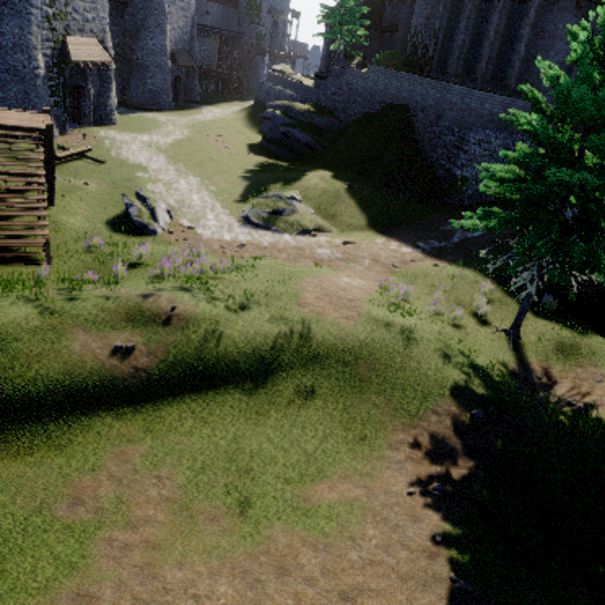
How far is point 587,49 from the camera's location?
1206cm

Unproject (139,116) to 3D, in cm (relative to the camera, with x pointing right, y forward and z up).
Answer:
(-1328, 4494, 1572)

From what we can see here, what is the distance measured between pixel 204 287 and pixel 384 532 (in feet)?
28.3

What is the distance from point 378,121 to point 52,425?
30.0 m

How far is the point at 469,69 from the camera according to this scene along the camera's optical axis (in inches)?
1338

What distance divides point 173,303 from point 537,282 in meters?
10.9

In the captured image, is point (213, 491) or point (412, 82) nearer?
point (213, 491)

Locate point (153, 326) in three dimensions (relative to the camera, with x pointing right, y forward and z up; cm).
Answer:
(-356, 1366, -52)

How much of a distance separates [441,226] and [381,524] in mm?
18101

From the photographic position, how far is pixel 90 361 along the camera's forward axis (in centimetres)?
1251

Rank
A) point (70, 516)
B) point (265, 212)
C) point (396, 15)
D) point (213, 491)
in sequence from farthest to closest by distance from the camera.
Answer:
point (396, 15), point (265, 212), point (213, 491), point (70, 516)

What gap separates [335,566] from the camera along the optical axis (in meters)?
9.23

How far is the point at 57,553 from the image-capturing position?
928 centimetres

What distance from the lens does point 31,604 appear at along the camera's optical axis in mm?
8487

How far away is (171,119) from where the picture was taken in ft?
152

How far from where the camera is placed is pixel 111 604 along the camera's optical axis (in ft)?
27.8

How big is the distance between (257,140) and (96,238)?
89.9 feet

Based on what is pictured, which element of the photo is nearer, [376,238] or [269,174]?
[376,238]

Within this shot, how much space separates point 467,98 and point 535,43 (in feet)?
19.9

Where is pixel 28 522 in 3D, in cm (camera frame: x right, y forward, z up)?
(-447, 977, -363)

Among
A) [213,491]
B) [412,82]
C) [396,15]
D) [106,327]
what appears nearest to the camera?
[213,491]

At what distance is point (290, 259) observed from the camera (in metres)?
21.9

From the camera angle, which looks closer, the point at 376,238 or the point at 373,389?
the point at 373,389
